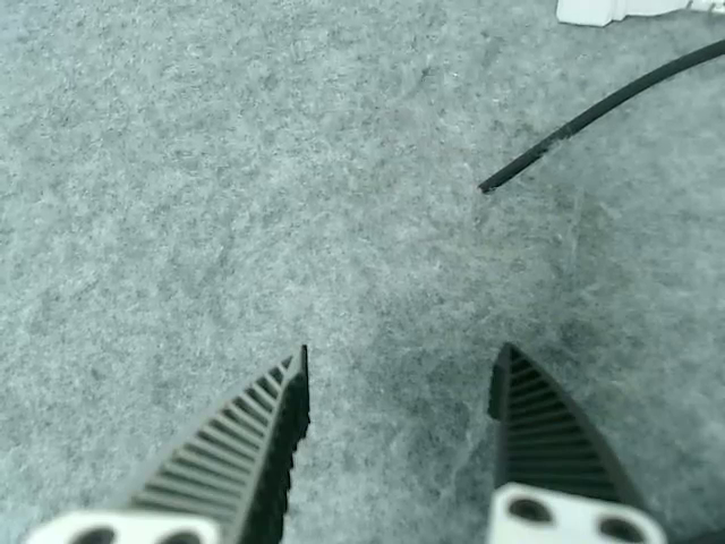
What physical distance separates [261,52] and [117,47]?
0.08 m

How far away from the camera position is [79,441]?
0.612 ft

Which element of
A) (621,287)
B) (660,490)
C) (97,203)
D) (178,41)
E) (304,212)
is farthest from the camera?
(178,41)

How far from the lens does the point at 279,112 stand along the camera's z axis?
221 millimetres

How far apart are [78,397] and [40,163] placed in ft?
0.39

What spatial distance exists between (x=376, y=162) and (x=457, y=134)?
33mm

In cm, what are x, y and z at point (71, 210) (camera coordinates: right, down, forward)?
(-12.8, -2.8, 22.8)

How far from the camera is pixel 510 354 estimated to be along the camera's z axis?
4.78 inches

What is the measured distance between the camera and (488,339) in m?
0.17

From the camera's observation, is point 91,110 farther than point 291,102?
Yes

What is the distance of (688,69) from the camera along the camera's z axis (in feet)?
0.61

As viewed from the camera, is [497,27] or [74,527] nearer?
[74,527]

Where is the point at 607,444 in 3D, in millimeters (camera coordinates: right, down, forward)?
(44, 30, 91)

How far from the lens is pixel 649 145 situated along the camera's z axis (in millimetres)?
179

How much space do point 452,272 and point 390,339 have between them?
0.03 m

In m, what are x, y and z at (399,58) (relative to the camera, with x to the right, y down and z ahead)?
(0.016, -0.091, 0.218)

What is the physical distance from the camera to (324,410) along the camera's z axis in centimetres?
17.1

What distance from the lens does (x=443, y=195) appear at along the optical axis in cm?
18.9

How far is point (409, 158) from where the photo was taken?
19.9 cm

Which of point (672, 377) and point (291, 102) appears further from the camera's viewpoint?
point (291, 102)

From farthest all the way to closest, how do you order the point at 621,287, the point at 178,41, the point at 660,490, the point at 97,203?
the point at 178,41 → the point at 97,203 → the point at 621,287 → the point at 660,490

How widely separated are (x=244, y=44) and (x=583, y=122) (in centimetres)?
15.5

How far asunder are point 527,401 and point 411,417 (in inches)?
2.60
